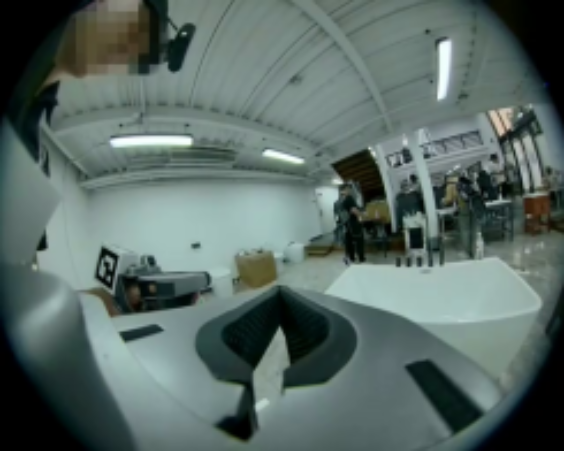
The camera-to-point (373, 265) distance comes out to 1.2 metres.
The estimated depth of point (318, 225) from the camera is 5.1 metres.
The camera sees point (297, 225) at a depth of 4.4 metres.
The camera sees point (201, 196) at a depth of 2.7 metres.
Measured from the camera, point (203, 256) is 2.6 metres away.
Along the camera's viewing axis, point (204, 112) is 1.4 metres out.
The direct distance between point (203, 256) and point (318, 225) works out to 4.0 metres.
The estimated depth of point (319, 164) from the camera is 3.9 metres.
